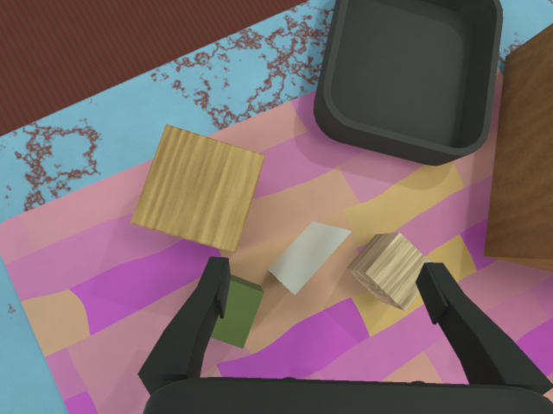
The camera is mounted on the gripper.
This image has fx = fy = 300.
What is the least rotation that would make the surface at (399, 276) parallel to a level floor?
0°
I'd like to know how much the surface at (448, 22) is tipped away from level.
0°
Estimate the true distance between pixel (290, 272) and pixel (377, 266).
5.1 cm
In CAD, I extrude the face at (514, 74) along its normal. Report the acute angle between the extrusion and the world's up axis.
90°
